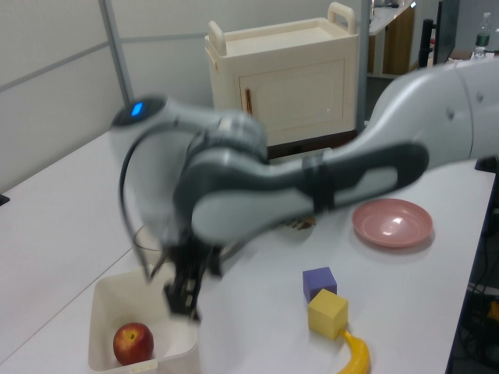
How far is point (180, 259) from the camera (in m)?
0.636
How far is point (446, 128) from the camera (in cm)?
47.4
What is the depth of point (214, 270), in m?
0.766
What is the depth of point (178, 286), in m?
0.645
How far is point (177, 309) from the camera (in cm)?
66.9
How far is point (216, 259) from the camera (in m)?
0.726
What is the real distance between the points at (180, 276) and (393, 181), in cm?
32.6
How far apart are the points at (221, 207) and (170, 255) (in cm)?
21.0
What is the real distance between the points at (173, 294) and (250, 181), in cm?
25.7
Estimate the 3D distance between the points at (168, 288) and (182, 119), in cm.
24.2
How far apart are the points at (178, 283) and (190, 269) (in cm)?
2.6
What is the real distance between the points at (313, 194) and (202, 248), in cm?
22.6
